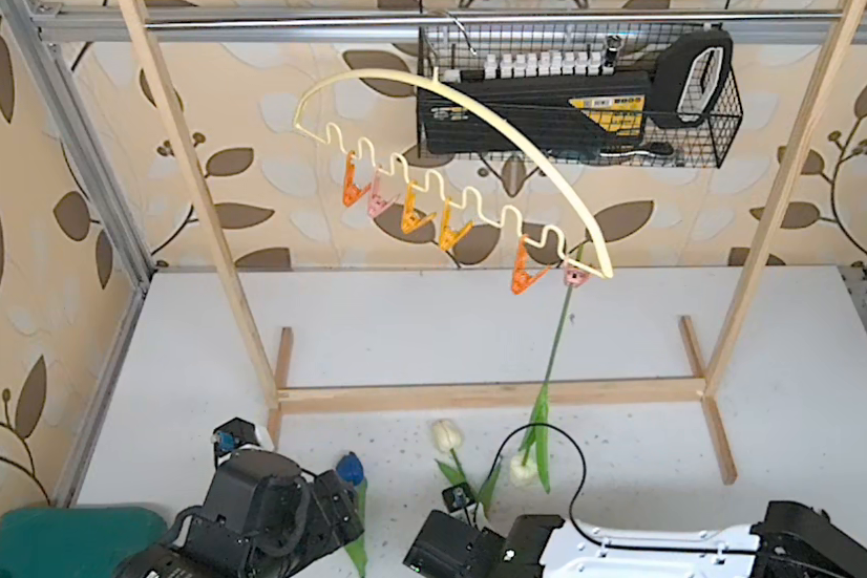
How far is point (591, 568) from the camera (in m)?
0.593
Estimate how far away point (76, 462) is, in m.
1.074
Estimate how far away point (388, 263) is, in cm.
126.2
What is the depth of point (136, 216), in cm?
119.4
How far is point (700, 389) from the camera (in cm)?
105.3
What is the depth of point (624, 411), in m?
1.056
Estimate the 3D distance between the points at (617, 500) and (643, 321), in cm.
30.7
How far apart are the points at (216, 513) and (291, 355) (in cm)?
57.8
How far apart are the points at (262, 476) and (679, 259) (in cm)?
87.8
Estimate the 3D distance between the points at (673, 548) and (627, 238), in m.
0.738
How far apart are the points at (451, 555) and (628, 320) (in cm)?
59.4
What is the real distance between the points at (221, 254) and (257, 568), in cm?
36.7
